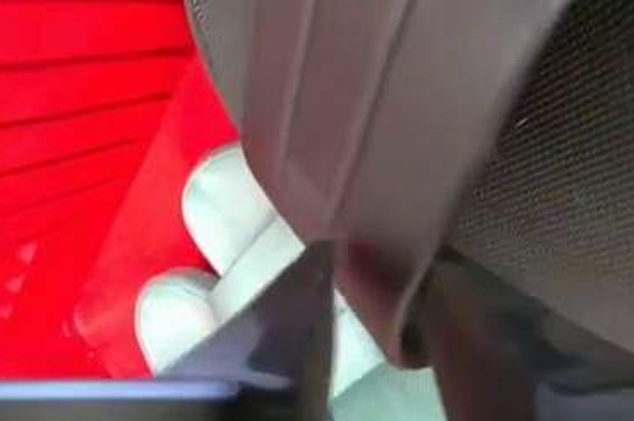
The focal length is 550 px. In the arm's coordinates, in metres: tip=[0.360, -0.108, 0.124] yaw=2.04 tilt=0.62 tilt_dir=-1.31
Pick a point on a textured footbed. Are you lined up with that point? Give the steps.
Textured footbed: at (629, 115)
Going straight down, the gripper lands at: (385, 261)
Gap right in the picture ≈ 0.035 m
Gap up in the picture ≈ 0.028 m
Picture right, in the arm's axes = (cos(yaw), sin(yaw)) = (cos(2.04), sin(2.04)) = (-0.452, 0.892)
Picture up, in the arm's axes = (-sin(yaw), cos(yaw)) = (-0.892, -0.452)
Move = gap right × picture right + gap up × picture up = 0.035 × (-0.452, 0.892) + 0.028 × (-0.892, -0.452) = (-0.041, 0.019) m
New position = tip + move = (0.360, -0.108) + (-0.041, 0.019) = (0.319, -0.089) m
Distance to move = √((-0.041)² + 0.019²) = 0.045 m
Lined up (within 0.02 m)? 0.045 ≥ 0.02, so no
